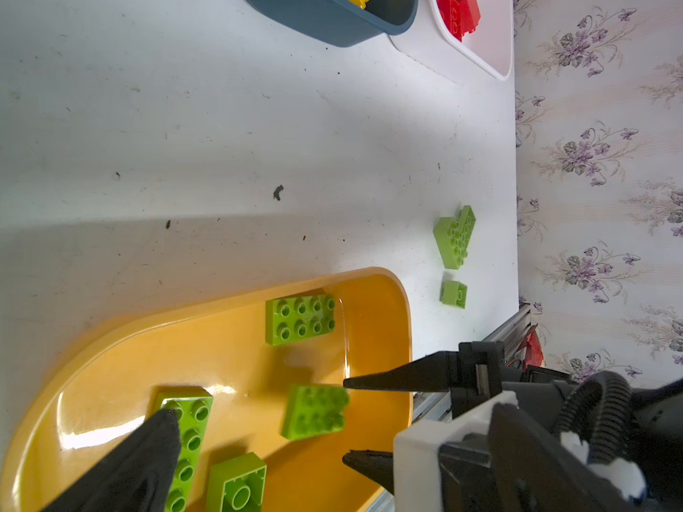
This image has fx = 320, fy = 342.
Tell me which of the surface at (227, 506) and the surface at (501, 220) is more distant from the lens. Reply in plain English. The surface at (501, 220), it's more distant.
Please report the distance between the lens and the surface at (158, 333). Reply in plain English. Close to 19.2 cm.
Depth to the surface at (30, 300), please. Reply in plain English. Close to 15.3 cm.
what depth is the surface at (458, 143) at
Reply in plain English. It's about 47.7 cm away.
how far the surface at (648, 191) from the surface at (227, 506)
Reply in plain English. Approximately 82.5 cm.
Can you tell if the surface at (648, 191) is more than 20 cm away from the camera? yep
